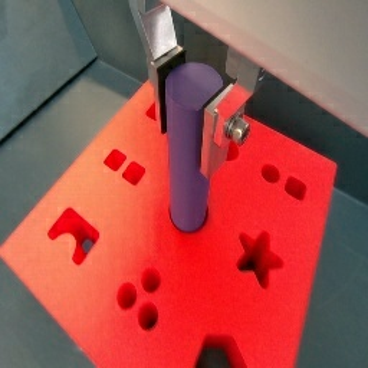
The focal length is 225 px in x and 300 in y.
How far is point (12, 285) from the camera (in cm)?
22.2
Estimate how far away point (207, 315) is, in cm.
16.4
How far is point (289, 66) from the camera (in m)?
0.069
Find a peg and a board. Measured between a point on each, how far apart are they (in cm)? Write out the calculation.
Peg: pixel (187, 151), depth ≈ 13.7 cm
Board: pixel (86, 295), depth ≈ 17.0 cm
Offset in the image plane ≈ 10.9 cm
Depth offset = 17.0 - 13.7 = 3.3 cm
Straight-line distance = √(offset in the image plane² + depth offset²) = √(10.9² + 3.3²) = 11.4 cm
